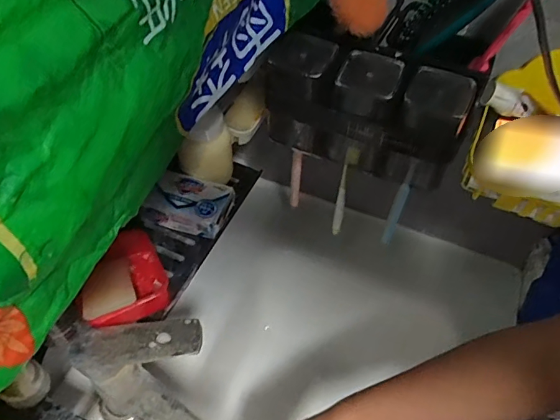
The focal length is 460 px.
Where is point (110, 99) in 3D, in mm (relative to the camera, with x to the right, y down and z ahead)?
(-78, -51, 211)

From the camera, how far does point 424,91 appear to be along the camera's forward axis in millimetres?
445

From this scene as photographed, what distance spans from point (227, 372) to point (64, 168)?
55.3 centimetres

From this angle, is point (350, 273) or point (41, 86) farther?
point (350, 273)

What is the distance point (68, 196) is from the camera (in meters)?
0.201

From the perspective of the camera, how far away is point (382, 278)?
691mm

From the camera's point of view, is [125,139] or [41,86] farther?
[125,139]

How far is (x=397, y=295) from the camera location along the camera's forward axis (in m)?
0.681

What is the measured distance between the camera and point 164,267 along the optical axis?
0.506 metres

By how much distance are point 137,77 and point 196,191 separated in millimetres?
304

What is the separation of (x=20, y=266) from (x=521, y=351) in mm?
394

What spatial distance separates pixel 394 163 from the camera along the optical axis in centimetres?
49.4

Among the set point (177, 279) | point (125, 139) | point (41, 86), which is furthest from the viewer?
point (177, 279)

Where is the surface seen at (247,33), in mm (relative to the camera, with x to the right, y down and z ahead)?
(-25, -136, 350)

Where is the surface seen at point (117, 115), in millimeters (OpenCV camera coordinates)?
(-78, -45, 219)

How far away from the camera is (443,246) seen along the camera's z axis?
709 mm

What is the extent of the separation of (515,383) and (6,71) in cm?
43.1

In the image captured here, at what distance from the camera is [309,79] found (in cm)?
46.0

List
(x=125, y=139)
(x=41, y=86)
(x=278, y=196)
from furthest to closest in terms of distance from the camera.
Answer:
1. (x=278, y=196)
2. (x=125, y=139)
3. (x=41, y=86)

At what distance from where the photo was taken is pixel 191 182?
53.0cm

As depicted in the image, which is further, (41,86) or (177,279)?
(177,279)

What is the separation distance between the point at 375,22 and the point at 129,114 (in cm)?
33.1
